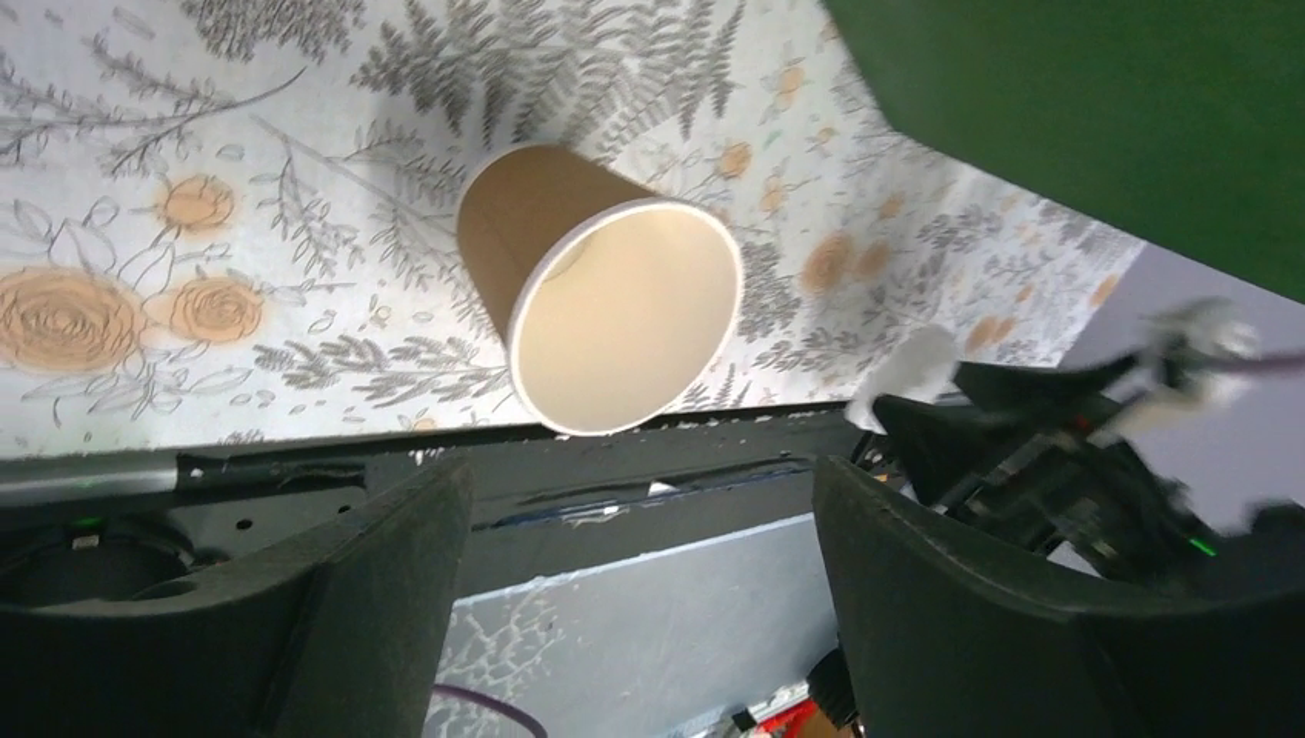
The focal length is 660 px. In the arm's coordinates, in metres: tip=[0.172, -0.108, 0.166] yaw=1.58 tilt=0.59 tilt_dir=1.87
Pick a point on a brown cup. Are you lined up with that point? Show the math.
Brown cup: pixel (605, 265)
Where the gripper would land: (515, 305)
Offset right in the picture ≈ 0.062 m
Offset up in the picture ≈ -0.038 m, after correcting for the viewing angle (in raw pixels, the point is above the landing spot)
Picture right, in the arm's axes = (cos(yaw), sin(yaw)) = (cos(1.58), sin(1.58)) = (-0.009, 1.000)
Picture up, in the arm's axes = (-sin(yaw), cos(yaw)) = (-1.000, -0.009)
Move = offset right · picture right + offset up · picture up = 0.062 · (-0.009, 1.000) + (-0.038) · (-1.000, -0.009) = (0.037, 0.062) m
New position = tip + move = (0.172, -0.108) + (0.037, 0.062) = (0.209, -0.046) m
Length of the move = √(0.037² + 0.062²) = 0.072 m
Lined up (within 0.02 m)? 0.072 ≥ 0.02, so no
